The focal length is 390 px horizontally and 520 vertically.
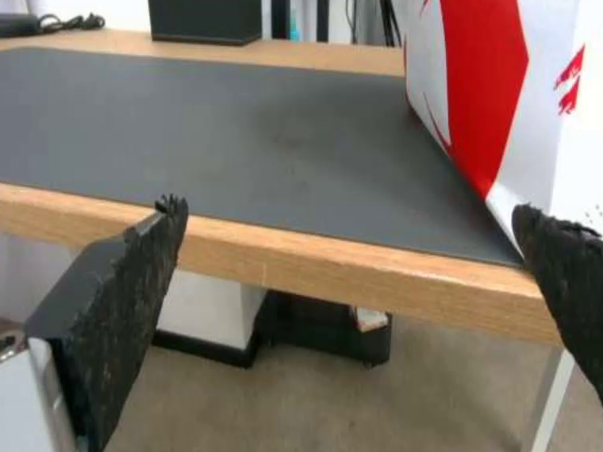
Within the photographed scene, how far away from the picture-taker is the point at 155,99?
1.466 ft

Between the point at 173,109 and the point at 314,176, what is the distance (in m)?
0.21

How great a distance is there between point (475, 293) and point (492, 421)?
1.16m

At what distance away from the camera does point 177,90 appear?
479mm

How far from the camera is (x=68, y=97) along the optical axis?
1.476 ft

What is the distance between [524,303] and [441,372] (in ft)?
3.99

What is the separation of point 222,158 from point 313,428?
0.95 m

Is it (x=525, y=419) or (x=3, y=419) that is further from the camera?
(x=525, y=419)

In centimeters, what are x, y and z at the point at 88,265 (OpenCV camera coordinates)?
(-5.1, 0.7, 9.4)

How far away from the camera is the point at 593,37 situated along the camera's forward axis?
0.519ft

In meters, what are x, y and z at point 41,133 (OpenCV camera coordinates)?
(-0.238, -0.064, 0.361)

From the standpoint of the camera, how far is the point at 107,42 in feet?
2.64

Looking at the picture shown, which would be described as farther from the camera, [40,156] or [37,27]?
[37,27]

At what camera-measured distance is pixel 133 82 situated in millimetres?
513

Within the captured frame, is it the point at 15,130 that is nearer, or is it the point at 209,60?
the point at 15,130

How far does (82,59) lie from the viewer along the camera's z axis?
24.92 inches

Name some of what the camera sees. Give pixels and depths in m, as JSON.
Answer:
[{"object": "bag", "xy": [570, 86], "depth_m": 0.164}]

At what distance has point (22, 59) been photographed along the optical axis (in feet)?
2.02
